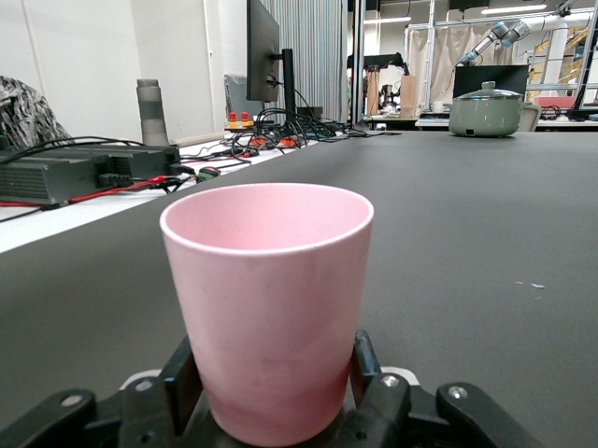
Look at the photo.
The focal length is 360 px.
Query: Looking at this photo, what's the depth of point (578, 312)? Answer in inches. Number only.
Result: 8.4
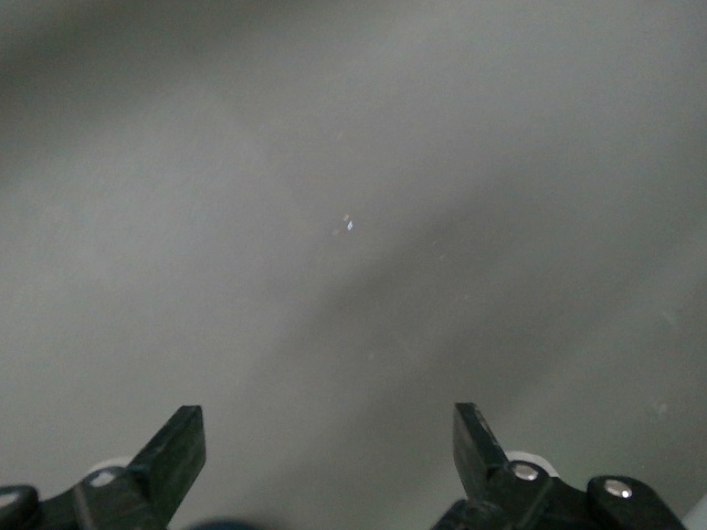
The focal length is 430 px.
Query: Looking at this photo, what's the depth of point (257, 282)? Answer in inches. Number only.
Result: 19.5
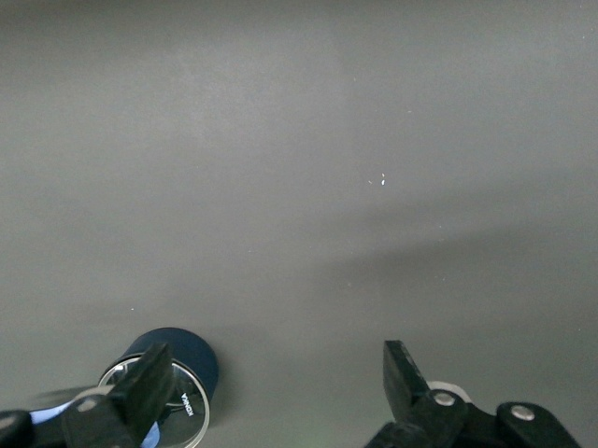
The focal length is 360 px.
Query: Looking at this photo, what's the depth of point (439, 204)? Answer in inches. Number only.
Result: 21.2
